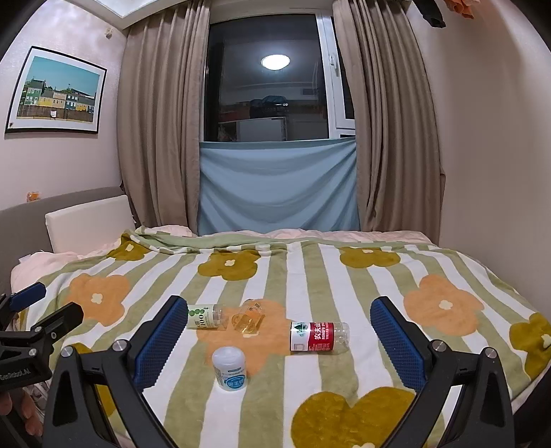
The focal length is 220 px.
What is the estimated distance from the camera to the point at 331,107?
118.0 cm

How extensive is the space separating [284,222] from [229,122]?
78.2cm

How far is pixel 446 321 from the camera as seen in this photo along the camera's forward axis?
37.8cm

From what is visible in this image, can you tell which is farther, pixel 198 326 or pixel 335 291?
pixel 335 291

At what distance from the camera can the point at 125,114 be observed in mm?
1040

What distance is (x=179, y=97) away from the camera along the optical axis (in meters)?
1.062

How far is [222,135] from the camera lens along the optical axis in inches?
54.24

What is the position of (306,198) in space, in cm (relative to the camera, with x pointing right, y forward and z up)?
(19.5, 134.8, 16.1)

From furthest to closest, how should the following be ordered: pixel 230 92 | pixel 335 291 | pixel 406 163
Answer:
pixel 230 92 → pixel 406 163 → pixel 335 291

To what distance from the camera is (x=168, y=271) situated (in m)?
0.735

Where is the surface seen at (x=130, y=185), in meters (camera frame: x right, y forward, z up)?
(-0.918, 1.143, 0.251)

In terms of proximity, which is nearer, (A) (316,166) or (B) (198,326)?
(B) (198,326)

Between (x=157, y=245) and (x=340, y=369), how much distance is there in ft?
2.951

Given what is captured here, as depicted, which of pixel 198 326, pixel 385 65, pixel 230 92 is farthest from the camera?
pixel 230 92

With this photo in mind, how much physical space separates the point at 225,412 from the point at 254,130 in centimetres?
145.0

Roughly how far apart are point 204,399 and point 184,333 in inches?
7.76

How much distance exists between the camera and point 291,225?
1.381m

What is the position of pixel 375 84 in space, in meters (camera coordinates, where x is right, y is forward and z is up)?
(0.560, 0.951, 0.795)

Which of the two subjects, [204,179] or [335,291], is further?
[204,179]

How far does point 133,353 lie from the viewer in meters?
0.059

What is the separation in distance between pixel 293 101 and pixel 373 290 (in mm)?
1236

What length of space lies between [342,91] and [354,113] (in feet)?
0.625

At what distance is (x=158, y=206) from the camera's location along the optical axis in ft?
3.874
